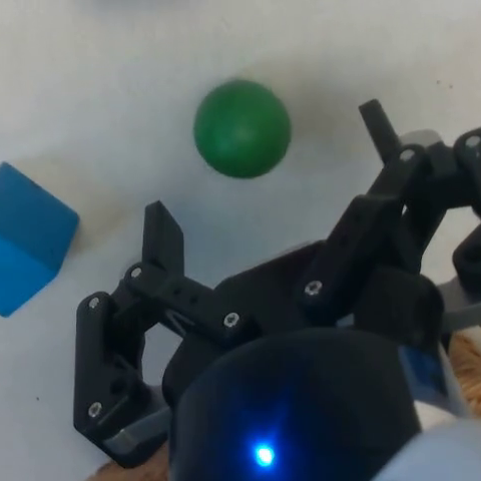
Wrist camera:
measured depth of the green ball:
9.9 in
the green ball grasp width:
1.7 in
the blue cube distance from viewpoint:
11.4 in
